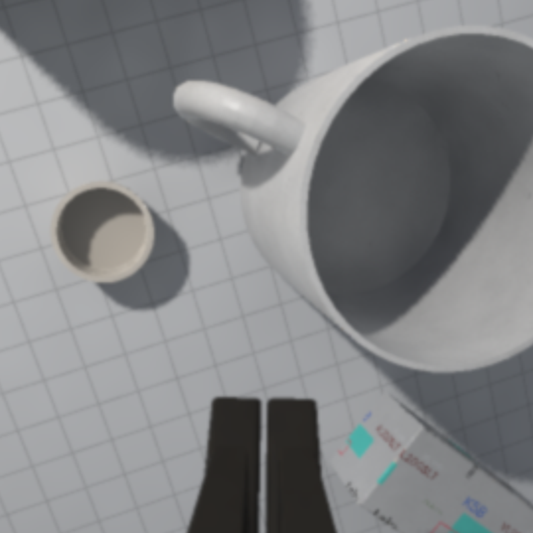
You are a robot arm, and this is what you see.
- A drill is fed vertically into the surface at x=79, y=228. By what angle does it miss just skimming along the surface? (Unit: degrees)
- 90 deg.
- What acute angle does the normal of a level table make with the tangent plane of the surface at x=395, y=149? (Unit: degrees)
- 90 deg.
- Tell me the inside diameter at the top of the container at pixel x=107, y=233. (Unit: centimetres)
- 3 cm.
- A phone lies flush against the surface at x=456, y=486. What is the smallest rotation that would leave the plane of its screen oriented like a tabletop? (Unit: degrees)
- 0 deg.
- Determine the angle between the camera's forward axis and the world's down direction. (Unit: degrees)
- 15 deg.
